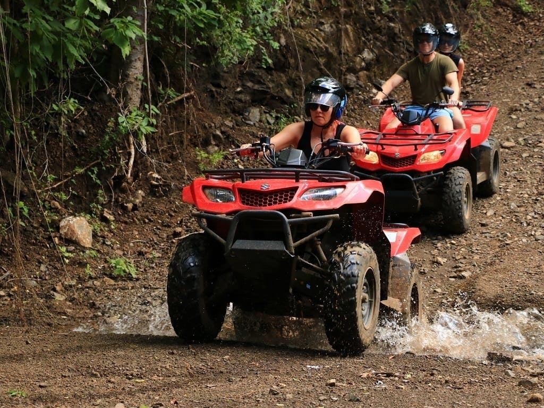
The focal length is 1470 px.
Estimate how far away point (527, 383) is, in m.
8.133
